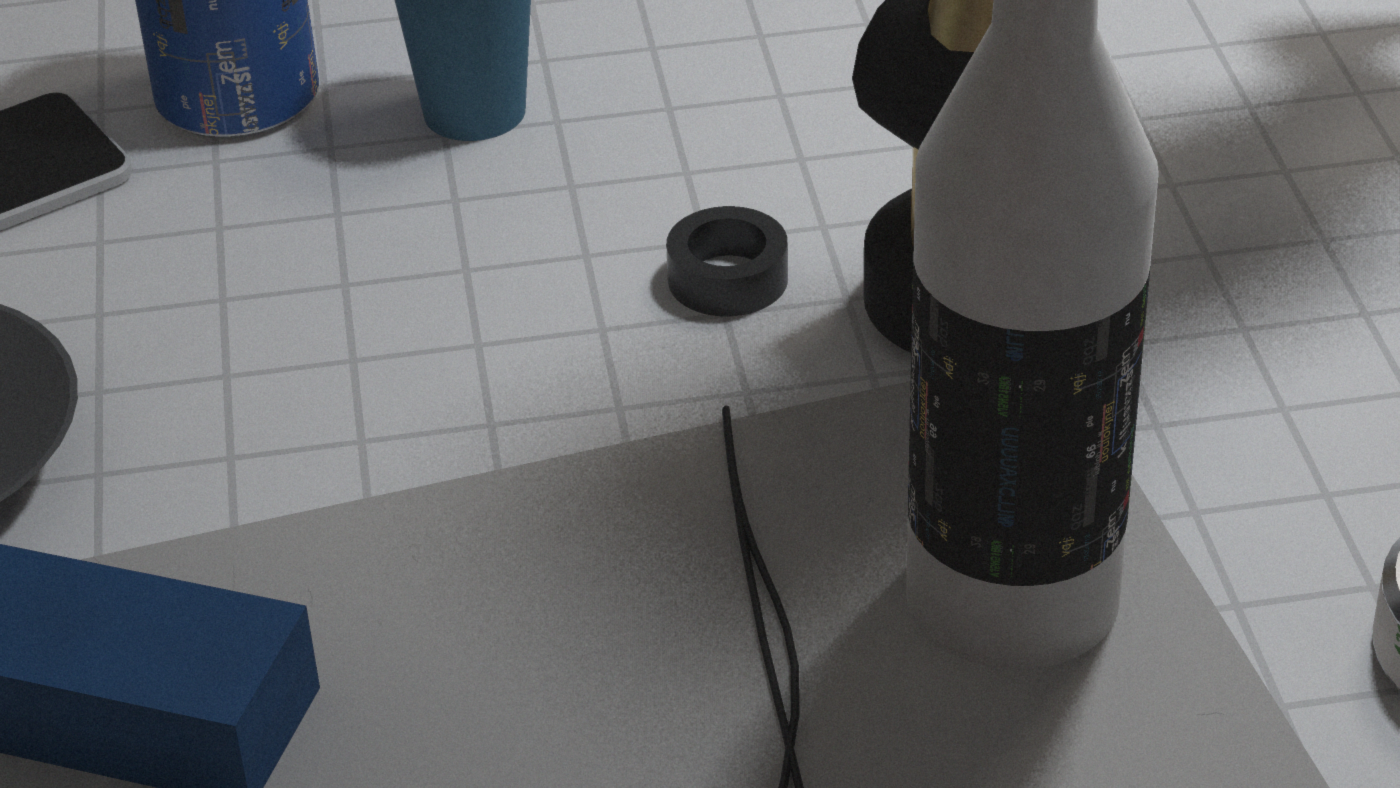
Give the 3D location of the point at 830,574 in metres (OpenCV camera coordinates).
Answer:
(0.047, 0.065, 1.014)

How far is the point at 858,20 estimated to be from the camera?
4.267ft

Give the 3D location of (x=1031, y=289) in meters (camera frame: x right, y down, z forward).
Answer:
(0.102, -0.032, 0.868)

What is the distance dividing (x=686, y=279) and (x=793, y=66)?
7.16 inches

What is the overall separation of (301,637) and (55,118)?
0.386 metres

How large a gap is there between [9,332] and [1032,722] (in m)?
0.437

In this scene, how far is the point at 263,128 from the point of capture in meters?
1.238

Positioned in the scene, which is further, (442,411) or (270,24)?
(270,24)

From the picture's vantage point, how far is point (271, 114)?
4.056 feet

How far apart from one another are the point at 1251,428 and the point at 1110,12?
0.974 ft

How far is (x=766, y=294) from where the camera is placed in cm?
113.4

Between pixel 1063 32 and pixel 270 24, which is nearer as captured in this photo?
pixel 1063 32

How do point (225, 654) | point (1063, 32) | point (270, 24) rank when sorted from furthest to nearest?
point (270, 24), point (225, 654), point (1063, 32)

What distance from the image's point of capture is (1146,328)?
1.120 meters

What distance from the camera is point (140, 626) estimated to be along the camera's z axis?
94.7 cm

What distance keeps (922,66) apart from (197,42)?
0.341m

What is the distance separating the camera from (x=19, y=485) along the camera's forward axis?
1033 mm

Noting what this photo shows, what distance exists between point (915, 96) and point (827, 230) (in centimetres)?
14.0

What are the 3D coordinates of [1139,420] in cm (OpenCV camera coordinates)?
(16.8, 1.0, 107.7)

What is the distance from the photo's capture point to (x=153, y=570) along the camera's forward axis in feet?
3.368

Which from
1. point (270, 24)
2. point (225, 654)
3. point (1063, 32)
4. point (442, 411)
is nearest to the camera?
point (1063, 32)

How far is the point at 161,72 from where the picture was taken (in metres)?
1.228
